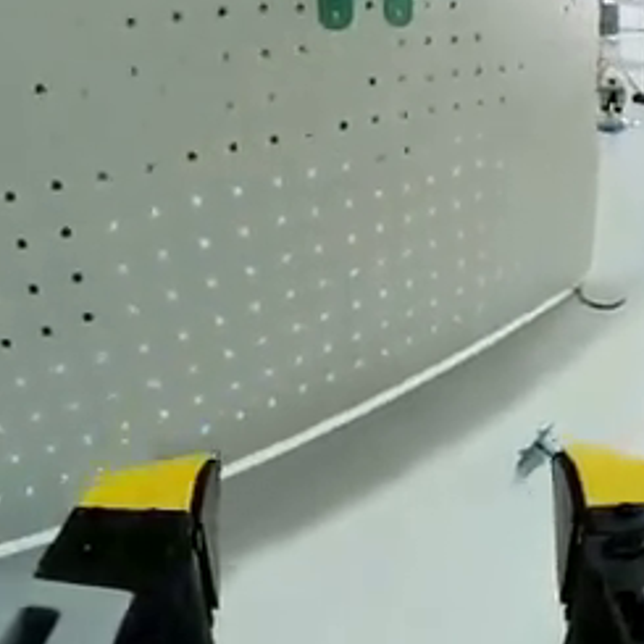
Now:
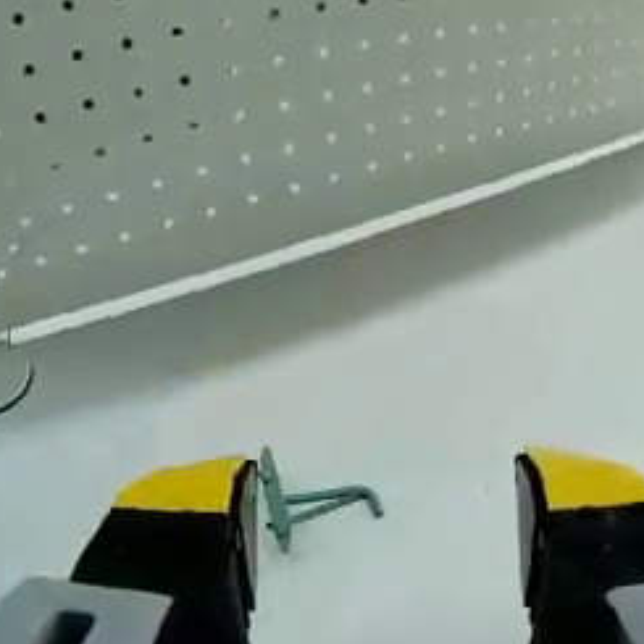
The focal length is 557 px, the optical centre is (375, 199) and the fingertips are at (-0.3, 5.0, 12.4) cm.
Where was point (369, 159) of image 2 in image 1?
[231, 379]
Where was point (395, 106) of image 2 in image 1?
[249, 331]
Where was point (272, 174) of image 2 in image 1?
[141, 404]
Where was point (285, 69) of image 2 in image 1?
[139, 315]
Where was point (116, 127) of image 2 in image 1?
out of view
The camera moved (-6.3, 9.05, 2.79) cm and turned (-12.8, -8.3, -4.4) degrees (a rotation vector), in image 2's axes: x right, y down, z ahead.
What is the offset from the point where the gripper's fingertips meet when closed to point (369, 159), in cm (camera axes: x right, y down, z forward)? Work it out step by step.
In image 1: (231, 379)
Lens distortion: too large to triangulate
Estimated depth ≈ 34.4 cm
Right of the camera = (x − centre x) × depth / focal length = (369 − 375) × 34.4 / 557 = -0.4 cm
Down from the camera = (y − centre y) × depth / focal length = (159 − 199) × 34.4 / 557 = -2.5 cm
Offset = (right, down, depth) − fingertips = (-0.4, -2.5, 34.4) − (-0.3, 5.0, 12.4) = (-0.1, -7.5, 22.0) cm
Between the fingers? no
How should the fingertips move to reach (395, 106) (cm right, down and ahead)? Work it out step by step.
In image 1: (249, 331)
Lens distortion: too large to triangulate
Estimated depth ≈ 33.7 cm
Right of the camera = (x − centre x) × depth / focal length = (395 − 375) × 33.7 / 557 = 1.2 cm
Down from the camera = (y − centre y) × depth / focal length = (106 − 199) × 33.7 / 557 = -5.6 cm
Offset = (right, down, depth) − fingertips = (1.2, -5.6, 33.7) − (-0.3, 5.0, 12.4) = (1.5, -10.6, 21.3) cm
Between the fingers? no
